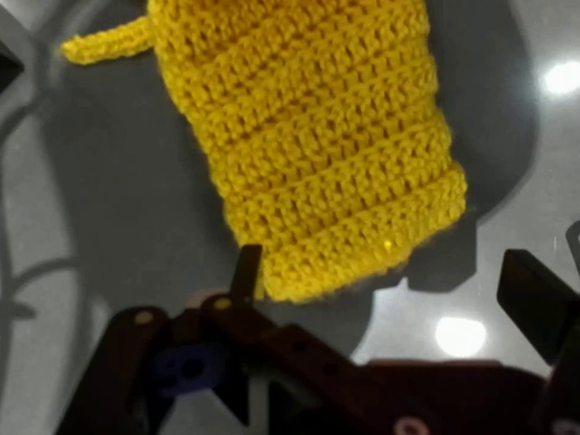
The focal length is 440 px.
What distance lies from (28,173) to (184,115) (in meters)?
0.085

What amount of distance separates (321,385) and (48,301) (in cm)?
20.0

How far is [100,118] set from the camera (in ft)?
0.742

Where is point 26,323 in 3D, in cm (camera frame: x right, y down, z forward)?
(-13.6, 5.5, 23.2)

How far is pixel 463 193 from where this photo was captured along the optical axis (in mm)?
209

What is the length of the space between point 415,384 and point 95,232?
0.623 feet

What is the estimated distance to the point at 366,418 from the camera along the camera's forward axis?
0.070m

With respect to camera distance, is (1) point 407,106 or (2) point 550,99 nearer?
(1) point 407,106

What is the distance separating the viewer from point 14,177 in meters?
0.229

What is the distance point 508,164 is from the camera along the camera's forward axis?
0.739 ft

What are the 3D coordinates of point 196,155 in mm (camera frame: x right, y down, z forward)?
(-47, -31, 226)

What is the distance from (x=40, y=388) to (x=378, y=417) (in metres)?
0.225

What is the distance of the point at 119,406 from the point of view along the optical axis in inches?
3.20

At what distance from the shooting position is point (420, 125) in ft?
0.623

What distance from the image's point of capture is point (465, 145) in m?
0.225

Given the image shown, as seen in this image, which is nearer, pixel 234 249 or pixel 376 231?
pixel 376 231

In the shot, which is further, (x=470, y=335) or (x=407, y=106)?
(x=470, y=335)

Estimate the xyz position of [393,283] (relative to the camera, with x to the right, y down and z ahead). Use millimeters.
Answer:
(54, 34, 229)

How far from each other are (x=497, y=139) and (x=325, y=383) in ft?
0.620

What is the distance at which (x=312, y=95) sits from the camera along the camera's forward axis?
0.194m

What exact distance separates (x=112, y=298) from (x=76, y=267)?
0.024m
